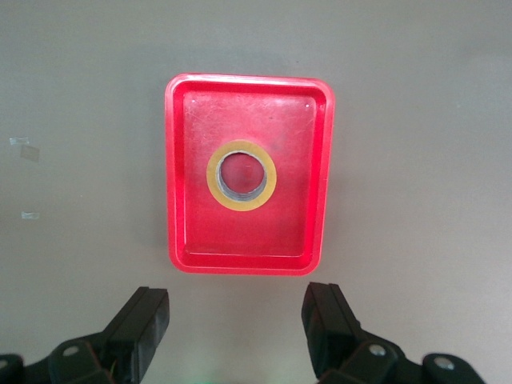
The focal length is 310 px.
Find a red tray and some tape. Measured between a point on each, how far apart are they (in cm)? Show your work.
Red tray: pixel (248, 138), depth ≈ 52.1 cm
Tape: pixel (234, 200), depth ≈ 49.7 cm
Difference in the image plane ≈ 10.7 cm
Depth difference = 52.1 − 49.7 = 2.4 cm
Total distance = √(difference in the image plane² + depth difference²) = √(10.7² + 2.4²) = 11.0 cm
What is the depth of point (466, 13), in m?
0.482
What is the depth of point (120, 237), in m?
0.560
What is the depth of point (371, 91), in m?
0.507
